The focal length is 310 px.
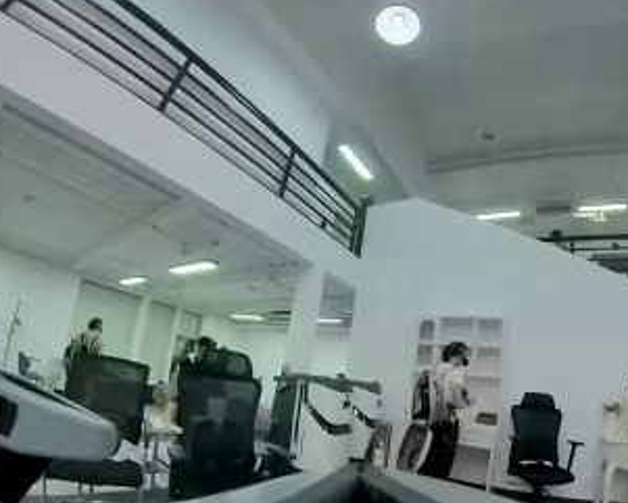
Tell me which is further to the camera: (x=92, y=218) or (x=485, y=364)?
(x=92, y=218)

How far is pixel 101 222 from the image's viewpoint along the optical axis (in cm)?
406.4

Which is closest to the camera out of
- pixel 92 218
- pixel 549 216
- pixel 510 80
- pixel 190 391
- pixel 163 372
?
pixel 190 391

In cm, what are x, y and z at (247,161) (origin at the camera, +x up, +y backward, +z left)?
(100.5, -357.4, 74.6)

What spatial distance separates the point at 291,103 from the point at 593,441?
17.161 feet

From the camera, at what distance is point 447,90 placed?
5224mm

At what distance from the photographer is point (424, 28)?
426.5 cm

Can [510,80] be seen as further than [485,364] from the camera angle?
Yes

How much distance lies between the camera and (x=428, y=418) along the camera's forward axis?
83.86 inches

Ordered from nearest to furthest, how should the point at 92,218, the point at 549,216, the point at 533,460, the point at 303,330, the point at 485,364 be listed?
the point at 533,460
the point at 485,364
the point at 303,330
the point at 92,218
the point at 549,216

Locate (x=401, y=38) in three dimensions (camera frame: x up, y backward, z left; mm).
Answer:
(2632, -3515, -970)

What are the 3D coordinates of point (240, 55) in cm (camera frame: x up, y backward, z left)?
(233.6, -359.7, 89.7)

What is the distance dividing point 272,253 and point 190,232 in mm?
1099

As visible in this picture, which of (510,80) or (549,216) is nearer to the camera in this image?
(510,80)

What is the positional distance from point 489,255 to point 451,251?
1.526 feet

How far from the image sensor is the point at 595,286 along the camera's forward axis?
2490mm

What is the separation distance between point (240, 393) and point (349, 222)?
352.0cm

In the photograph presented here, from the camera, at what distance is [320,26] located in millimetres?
4322

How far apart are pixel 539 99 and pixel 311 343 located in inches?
221.46

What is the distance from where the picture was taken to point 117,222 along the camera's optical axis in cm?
405.0

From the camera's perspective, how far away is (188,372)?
5.511 feet

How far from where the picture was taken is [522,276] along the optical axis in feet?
9.817

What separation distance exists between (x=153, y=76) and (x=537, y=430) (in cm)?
480.2
